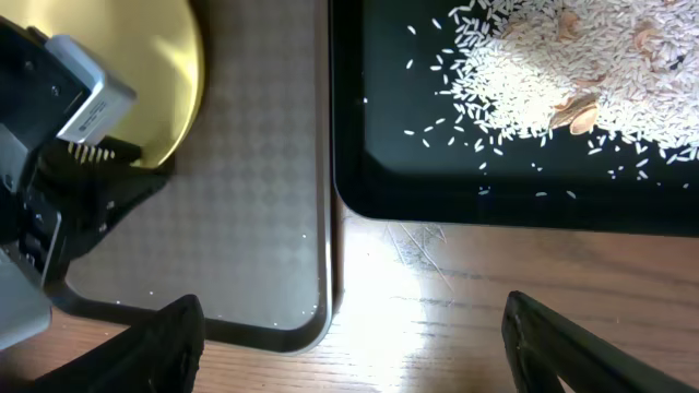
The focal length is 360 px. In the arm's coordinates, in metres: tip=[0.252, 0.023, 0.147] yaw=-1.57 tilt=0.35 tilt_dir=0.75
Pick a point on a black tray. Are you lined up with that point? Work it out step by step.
Black tray: pixel (401, 180)
Going straight down, the gripper lands at: (396, 218)
Error right in the picture ≈ -0.001 m
Error up in the picture ≈ 0.018 m
Picture right, in the arm's axes = (cos(yaw), sin(yaw)) = (cos(-1.57), sin(-1.57)) = (0.001, -1.000)
Picture up, in the arm's axes = (-sin(yaw), cos(yaw)) = (1.000, 0.001)
Move = error right × picture right + error up × picture up = -0.001 × (0.001, -1.000) + 0.018 × (1.000, 0.001) = (0.018, 0.001) m
Goal = tip + move = (0.252, 0.023) + (0.018, 0.001) = (0.270, 0.024) m
Distance to move = √(0.018² + 0.001²) = 0.018 m
Lined up (within 0.02 m)? 0.018 < 0.02, so yes
